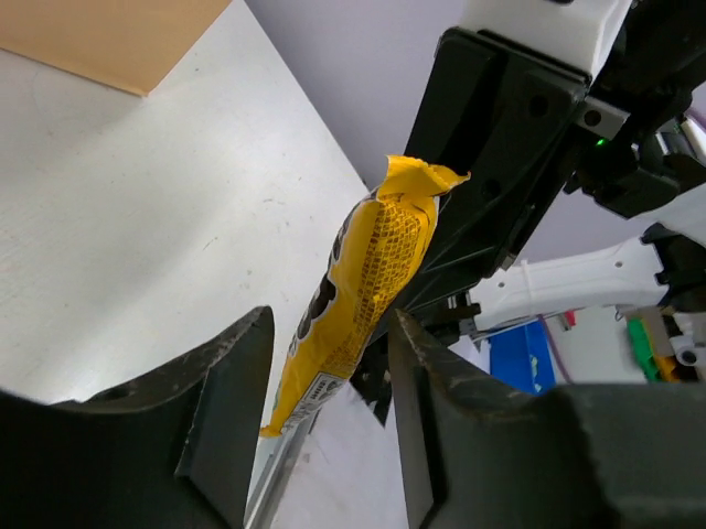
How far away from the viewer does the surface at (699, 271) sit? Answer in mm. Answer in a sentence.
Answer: The distance from the camera to the surface at (699, 271) is 413 mm.
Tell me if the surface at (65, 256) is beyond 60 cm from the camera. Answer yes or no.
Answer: No
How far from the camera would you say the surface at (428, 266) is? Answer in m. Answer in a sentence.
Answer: From the viewpoint of this photo, the surface at (428, 266) is 0.180 m away.
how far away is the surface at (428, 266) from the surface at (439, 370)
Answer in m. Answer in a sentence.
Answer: The surface at (428, 266) lies at a distance from the surface at (439, 370) of about 0.095 m.
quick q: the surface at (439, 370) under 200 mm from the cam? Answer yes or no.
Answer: Yes
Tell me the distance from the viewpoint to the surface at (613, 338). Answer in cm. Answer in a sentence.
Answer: From the viewpoint of this photo, the surface at (613, 338) is 243.7 cm away.
